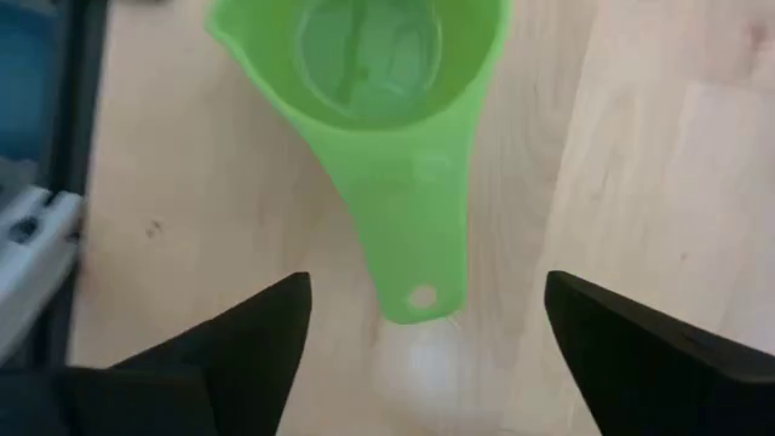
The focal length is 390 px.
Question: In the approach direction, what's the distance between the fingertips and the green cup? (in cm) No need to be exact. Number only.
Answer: 6

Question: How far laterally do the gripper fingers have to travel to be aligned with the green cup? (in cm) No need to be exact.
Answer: left by 2

